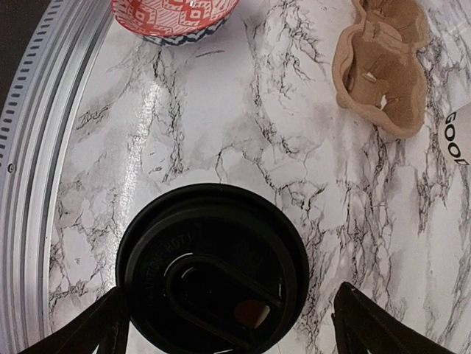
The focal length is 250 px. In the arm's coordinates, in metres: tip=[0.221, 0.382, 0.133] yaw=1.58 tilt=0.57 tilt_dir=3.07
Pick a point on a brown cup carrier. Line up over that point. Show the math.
Brown cup carrier: pixel (380, 82)
Going straight down, the gripper lands at: (231, 299)
Offset right in the image ≈ 0.171 m
Offset up in the image ≈ 0.164 m
Image right, in the arm's axes = (cos(yaw), sin(yaw)) = (cos(1.58), sin(1.58)) = (-0.009, 1.000)
Image up, in the arm's axes = (-sin(yaw), cos(yaw)) = (-1.000, -0.009)
Move = offset right × image right + offset up × image up = 0.171 × (-0.009, 1.000) + 0.164 × (-1.000, -0.009) = (-0.166, 0.170) m
New position = tip + move = (0.221, 0.382) + (-0.166, 0.170) = (0.055, 0.552) m
Distance to move = √((-0.166)² + 0.170²) = 0.238 m
Lined up already (within 0.02 m)? 0.238 ≥ 0.02, so no
